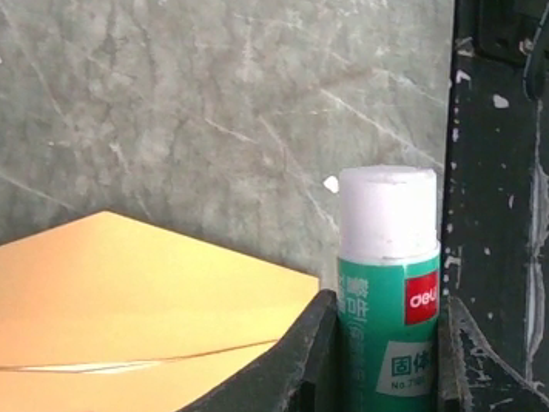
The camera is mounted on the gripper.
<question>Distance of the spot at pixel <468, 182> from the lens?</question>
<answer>Roughly 417 mm.</answer>
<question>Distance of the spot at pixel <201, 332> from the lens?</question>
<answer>Roughly 373 mm.</answer>
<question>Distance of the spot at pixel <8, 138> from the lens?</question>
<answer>Roughly 371 mm.</answer>
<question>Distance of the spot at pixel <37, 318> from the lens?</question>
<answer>Roughly 359 mm.</answer>
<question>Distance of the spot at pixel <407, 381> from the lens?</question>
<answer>Roughly 118 mm.</answer>
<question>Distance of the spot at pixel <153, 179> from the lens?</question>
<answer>Roughly 381 mm.</answer>
